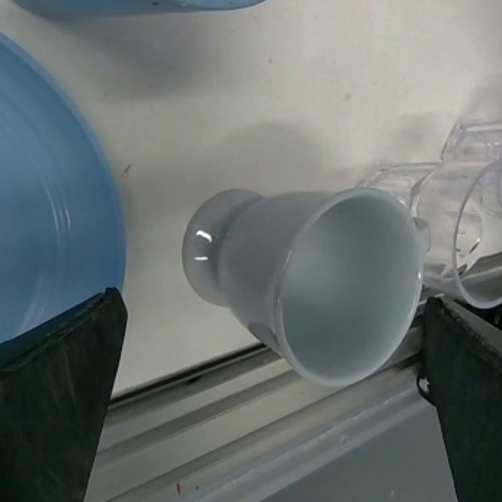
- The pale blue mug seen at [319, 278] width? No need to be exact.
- Looks like 8 centimeters.
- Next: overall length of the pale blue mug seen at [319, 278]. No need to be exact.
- I'd put the pale blue mug seen at [319, 278] at 12 centimeters.
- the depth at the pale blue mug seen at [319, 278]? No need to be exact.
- Close to 29 centimeters.
